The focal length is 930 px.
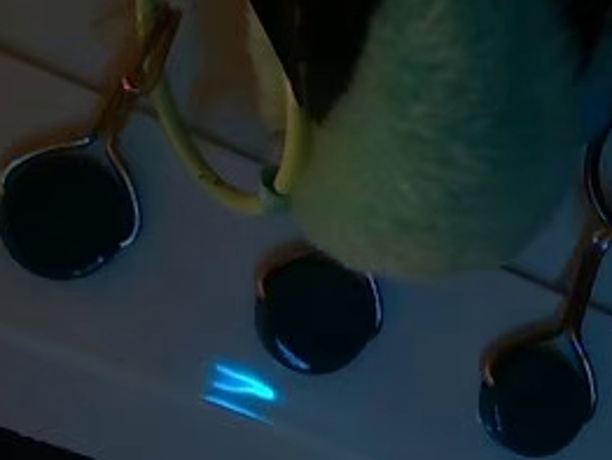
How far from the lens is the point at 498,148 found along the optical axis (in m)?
0.084

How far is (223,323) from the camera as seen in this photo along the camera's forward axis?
159 millimetres

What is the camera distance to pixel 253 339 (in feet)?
0.524

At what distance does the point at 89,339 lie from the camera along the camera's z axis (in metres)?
0.156

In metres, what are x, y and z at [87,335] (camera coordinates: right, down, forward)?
(-0.036, 0.018, 0.156)

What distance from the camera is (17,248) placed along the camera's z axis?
0.151m

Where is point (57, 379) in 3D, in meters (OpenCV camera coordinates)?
(-0.042, 0.025, 0.157)

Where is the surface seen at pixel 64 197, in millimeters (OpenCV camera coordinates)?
(-39, -5, 151)

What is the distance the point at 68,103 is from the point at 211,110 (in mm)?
23

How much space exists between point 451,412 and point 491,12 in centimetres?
10.3

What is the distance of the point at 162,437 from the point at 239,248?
0.118 feet

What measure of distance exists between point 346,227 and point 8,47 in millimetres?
77

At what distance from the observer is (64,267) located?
0.152 meters

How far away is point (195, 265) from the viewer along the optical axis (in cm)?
15.6

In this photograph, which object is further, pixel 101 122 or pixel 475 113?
pixel 101 122

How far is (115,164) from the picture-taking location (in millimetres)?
152

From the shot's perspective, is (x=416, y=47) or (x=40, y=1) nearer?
(x=416, y=47)

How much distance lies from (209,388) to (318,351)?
20 millimetres

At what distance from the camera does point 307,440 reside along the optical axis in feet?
0.539

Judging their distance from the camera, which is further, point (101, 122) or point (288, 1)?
point (101, 122)

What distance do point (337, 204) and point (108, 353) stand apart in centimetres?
7.5
